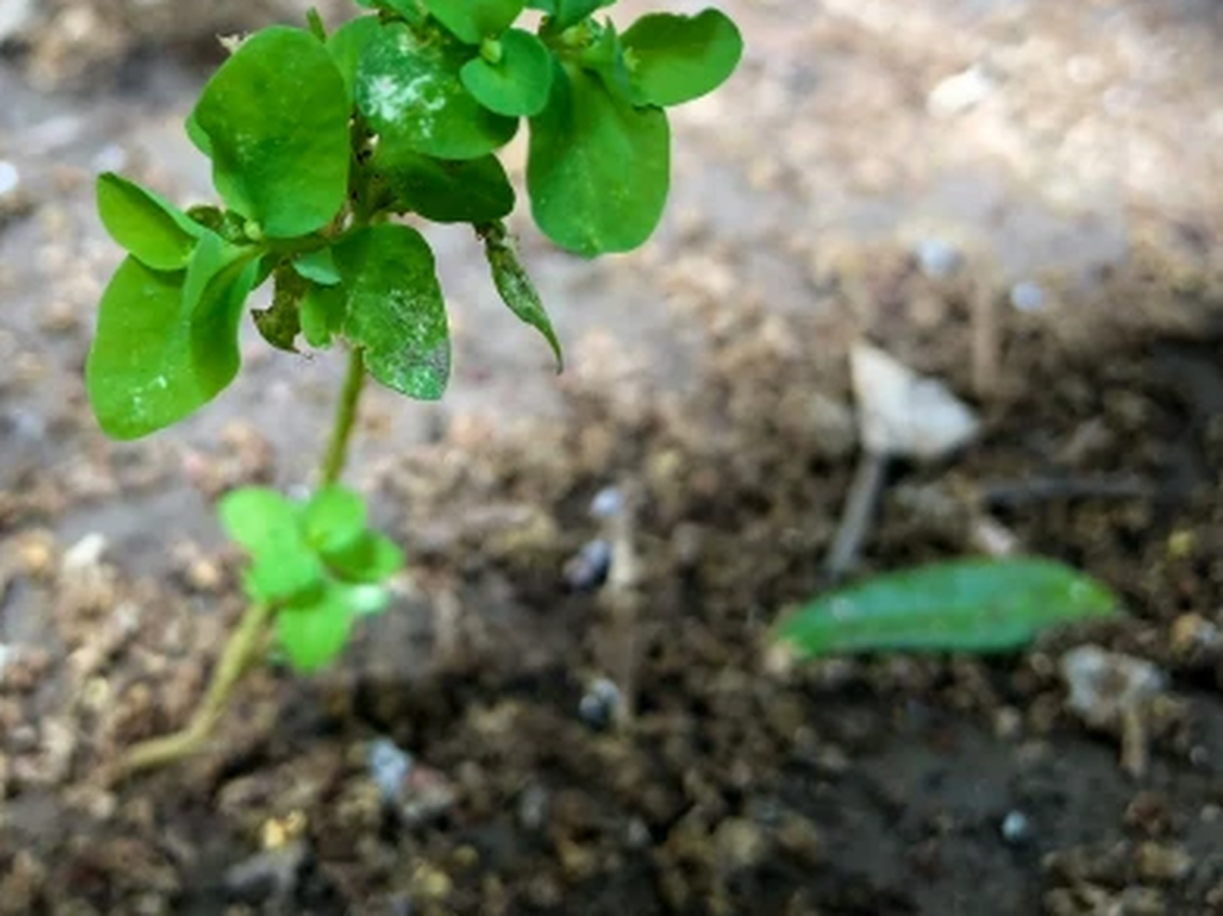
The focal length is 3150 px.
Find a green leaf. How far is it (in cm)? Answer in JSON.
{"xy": [949, 608], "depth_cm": 31.3}
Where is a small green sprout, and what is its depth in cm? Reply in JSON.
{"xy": [364, 204], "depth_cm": 24.7}
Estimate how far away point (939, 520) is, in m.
0.324
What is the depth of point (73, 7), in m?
0.394
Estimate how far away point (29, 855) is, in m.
0.294
